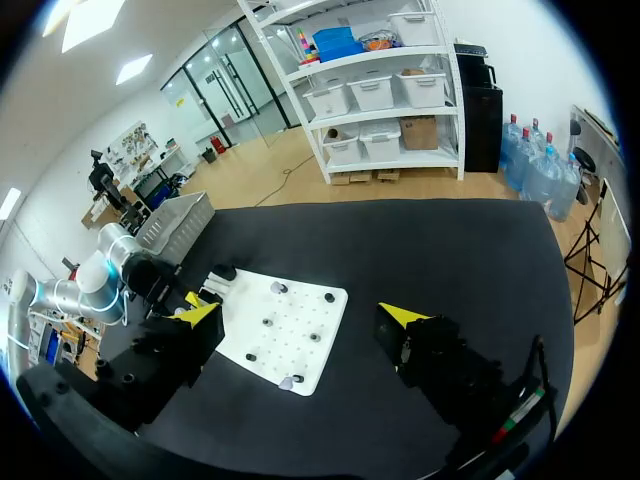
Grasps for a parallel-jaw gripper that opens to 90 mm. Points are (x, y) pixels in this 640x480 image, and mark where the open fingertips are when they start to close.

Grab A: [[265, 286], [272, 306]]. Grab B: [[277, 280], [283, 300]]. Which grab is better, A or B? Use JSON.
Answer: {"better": "B", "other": "misses"}

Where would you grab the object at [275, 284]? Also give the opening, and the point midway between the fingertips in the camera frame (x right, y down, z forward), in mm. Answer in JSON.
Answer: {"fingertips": [[264, 300], [296, 279]], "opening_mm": 62, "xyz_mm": [-42, 89, 323]}

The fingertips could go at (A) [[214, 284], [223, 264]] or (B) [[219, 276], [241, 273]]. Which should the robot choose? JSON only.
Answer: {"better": "A", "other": "finger_hits_object"}

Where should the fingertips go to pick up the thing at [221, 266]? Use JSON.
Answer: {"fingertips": [[220, 291], [236, 259]]}

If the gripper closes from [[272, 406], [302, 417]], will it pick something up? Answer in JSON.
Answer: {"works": false, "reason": "misses"}

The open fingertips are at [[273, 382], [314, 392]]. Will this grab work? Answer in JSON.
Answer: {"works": true}

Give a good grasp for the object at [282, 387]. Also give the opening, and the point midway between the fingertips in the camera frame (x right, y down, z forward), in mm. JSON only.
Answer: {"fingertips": [[275, 378], [311, 396]], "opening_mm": 56, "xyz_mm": [-18, 193, 213]}

